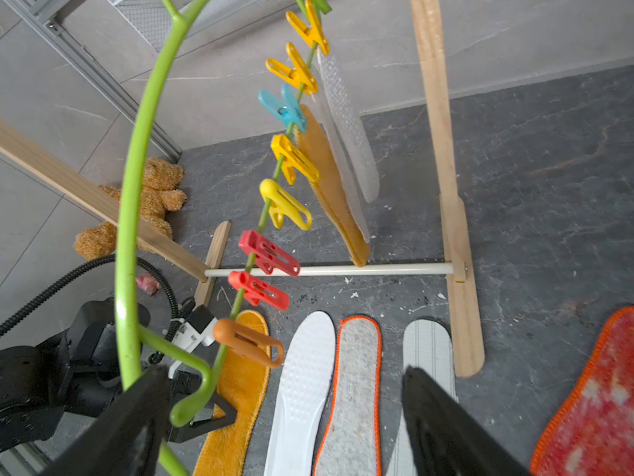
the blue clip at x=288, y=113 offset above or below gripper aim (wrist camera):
Up by 0.04 m.
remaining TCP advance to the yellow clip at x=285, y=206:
0.15 m.
